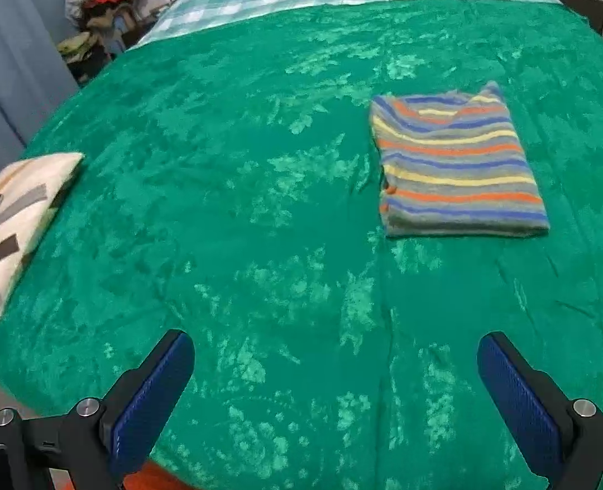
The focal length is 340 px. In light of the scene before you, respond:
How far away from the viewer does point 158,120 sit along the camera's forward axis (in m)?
0.615

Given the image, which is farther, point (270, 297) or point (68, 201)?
point (68, 201)

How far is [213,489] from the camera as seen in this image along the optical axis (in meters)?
0.230

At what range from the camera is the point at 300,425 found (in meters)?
0.251

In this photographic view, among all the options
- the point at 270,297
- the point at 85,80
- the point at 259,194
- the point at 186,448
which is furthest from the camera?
the point at 85,80

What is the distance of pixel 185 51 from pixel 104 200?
643 millimetres

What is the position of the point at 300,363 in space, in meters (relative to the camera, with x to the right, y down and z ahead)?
(-0.002, 0.101, 0.284)

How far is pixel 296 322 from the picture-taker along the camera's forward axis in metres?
0.308

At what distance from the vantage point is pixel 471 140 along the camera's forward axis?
1.229ft

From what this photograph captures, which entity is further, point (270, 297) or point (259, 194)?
point (259, 194)

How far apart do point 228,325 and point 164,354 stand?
0.229 metres

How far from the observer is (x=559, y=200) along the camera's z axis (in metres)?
0.313

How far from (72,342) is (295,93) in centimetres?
50.9

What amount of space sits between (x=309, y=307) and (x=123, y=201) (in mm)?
351

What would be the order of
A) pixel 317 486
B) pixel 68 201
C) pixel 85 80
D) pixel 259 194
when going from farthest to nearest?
pixel 85 80
pixel 68 201
pixel 259 194
pixel 317 486

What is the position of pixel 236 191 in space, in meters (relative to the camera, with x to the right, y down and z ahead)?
(-0.084, -0.067, 0.431)

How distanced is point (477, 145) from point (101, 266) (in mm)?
506

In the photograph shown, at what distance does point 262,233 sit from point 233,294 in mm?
79

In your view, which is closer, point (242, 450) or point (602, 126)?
point (242, 450)

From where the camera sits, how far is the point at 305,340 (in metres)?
0.295

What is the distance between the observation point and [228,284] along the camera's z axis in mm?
349

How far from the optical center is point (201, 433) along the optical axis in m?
0.257

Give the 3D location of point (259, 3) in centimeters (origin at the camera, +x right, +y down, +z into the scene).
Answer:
(-18.6, -93.1, 109.1)
